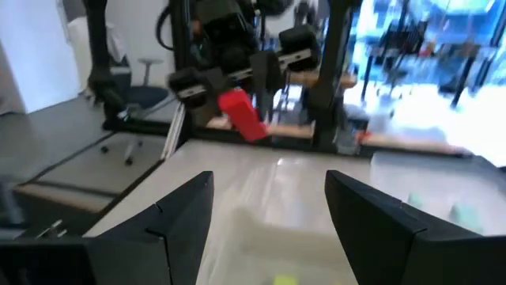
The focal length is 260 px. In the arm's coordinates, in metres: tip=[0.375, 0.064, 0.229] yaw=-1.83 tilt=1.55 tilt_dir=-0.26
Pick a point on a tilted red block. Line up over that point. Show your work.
Tilted red block: at (243, 116)
Going straight down, the gripper lands: below the picture
Error right in the picture ≈ -0.019 m
Error up in the picture ≈ 0.145 m
Picture right, in the arm's axes = (cos(yaw), sin(yaw)) = (cos(-1.83), sin(-1.83)) = (-0.256, -0.967)
Picture up, in the arm's axes = (-sin(yaw), cos(yaw)) = (0.967, -0.256)
Move = error right * picture right + error up * picture up = -0.019 * (-0.256, -0.967) + 0.145 * (0.967, -0.256) = (0.145, -0.019) m
Target = tip + move = (0.375, 0.064) + (0.145, -0.019) = (0.520, 0.045) m
Distance to move = sqrt(0.145^2 + (-0.019)^2) = 0.146 m
Lined up to begin with (within 0.02 m)? 0.146 >= 0.02, so no
